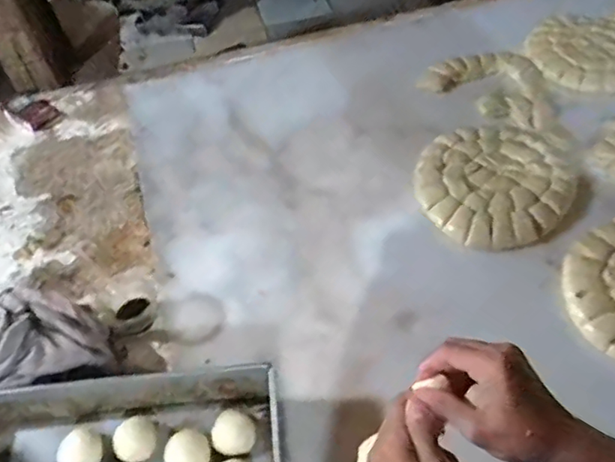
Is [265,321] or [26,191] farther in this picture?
[26,191]

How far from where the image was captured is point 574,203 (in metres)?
0.85

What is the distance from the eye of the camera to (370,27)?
50.07 inches

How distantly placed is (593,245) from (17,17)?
112.2cm

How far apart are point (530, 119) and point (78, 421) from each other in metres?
0.91

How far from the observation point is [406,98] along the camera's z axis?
3.729 feet

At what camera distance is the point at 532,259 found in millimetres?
803

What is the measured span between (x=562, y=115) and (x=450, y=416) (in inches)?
31.06

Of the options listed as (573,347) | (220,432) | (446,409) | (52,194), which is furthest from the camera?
(52,194)

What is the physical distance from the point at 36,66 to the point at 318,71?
1.959 feet

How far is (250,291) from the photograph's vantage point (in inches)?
31.51

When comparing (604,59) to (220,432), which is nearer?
(220,432)

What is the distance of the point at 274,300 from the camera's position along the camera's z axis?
78.8 cm

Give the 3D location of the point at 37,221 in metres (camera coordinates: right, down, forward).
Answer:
(-0.455, -0.015, 0.924)

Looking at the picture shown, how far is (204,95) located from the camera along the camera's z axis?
1.17m

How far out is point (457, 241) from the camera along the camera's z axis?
835 millimetres

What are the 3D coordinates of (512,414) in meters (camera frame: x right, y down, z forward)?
(0.160, 0.142, 0.427)

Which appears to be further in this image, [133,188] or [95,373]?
[133,188]

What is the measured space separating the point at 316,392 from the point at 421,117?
26.06 inches

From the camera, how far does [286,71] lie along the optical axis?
120.8cm

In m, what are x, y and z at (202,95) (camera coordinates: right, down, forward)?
(-0.223, -0.288, 1.163)

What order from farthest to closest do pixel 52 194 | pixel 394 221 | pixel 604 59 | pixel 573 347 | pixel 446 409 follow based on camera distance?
pixel 604 59
pixel 52 194
pixel 394 221
pixel 573 347
pixel 446 409

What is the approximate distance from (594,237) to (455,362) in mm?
473
